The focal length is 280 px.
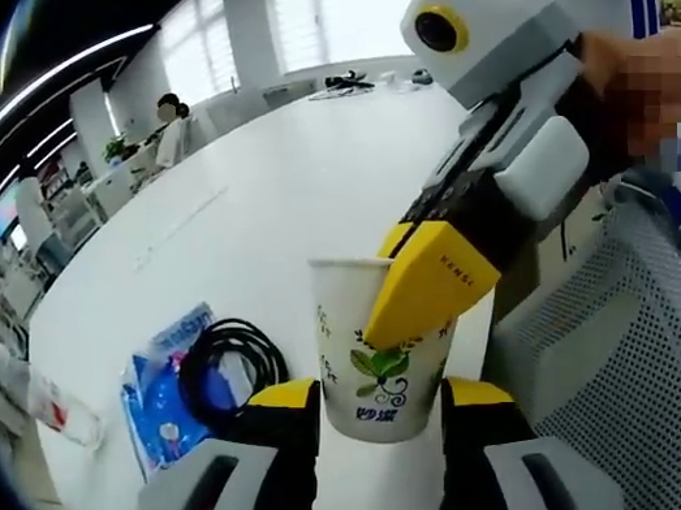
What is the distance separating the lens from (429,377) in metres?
0.100

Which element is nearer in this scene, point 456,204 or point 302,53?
point 456,204

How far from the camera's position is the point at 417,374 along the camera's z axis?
9.7 centimetres

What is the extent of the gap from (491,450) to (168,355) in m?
0.299

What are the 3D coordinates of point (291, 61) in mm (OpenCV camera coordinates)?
(-611, -2059, 2404)

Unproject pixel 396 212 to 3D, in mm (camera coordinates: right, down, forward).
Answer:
(79, -61, 384)

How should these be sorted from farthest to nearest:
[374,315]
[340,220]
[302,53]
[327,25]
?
[302,53] → [327,25] → [340,220] → [374,315]

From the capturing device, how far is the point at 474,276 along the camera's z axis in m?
0.075

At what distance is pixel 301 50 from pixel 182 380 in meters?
3.040

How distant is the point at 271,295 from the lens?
312mm

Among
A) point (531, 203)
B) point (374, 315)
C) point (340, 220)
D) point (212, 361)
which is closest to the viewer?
point (531, 203)

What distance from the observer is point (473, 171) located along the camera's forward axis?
3.08 inches

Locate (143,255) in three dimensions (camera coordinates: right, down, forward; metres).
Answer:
(-0.416, -0.001, 0.470)

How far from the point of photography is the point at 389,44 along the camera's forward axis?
188.6 centimetres

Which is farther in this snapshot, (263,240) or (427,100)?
(427,100)

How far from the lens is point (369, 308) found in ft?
0.312

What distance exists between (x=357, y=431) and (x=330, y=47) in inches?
114.68

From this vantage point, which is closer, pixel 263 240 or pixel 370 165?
pixel 263 240

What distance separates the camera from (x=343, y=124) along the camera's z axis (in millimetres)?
813

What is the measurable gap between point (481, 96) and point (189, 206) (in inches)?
25.31

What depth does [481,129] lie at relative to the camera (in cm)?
10.1

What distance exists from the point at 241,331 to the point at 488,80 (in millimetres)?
276

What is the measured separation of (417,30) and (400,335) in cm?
13.1
